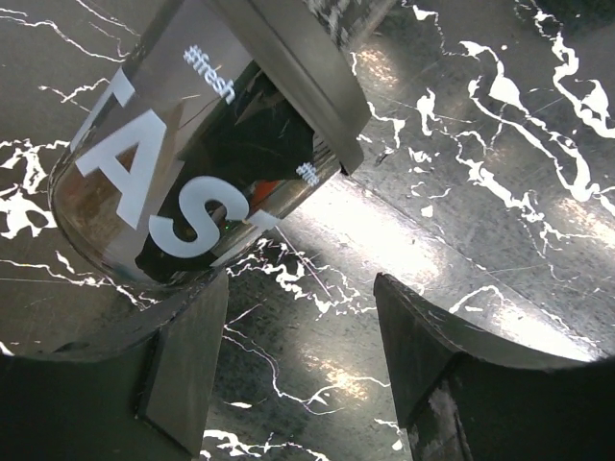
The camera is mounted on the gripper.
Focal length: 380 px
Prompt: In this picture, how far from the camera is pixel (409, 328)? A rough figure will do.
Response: 11 cm.

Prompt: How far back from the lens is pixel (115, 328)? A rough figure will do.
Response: 9 cm.

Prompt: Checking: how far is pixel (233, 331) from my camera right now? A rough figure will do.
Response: 19 cm.

